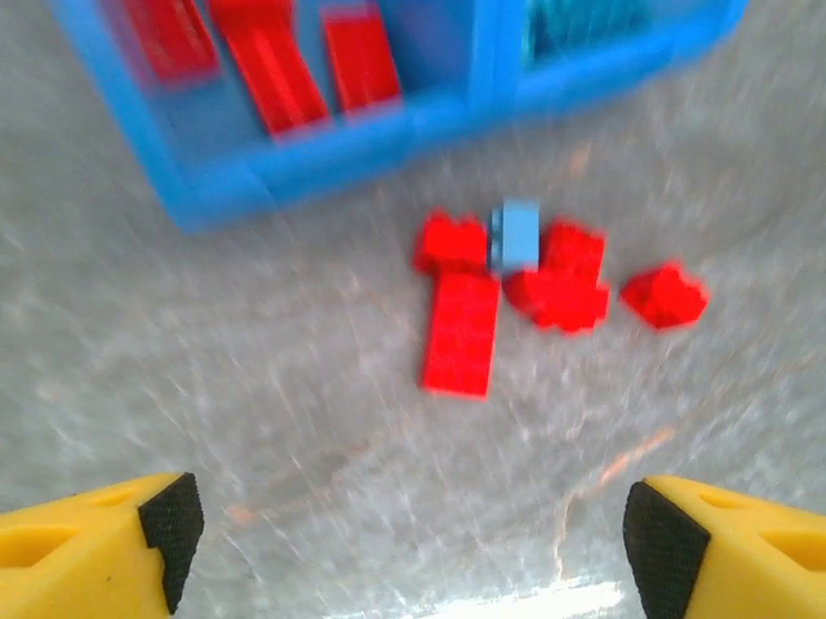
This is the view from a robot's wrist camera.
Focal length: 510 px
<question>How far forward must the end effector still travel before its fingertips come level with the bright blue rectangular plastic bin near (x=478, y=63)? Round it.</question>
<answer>17 centimeters</answer>
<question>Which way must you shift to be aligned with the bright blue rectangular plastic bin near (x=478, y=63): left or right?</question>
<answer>right</answer>
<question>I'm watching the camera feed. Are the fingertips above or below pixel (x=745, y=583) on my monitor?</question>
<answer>above</answer>
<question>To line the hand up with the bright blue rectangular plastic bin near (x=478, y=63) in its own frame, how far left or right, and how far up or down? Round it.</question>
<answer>right: 3 centimeters / up: 7 centimeters</answer>
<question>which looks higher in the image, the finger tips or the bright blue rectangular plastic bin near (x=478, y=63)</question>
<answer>the bright blue rectangular plastic bin near (x=478, y=63)</answer>
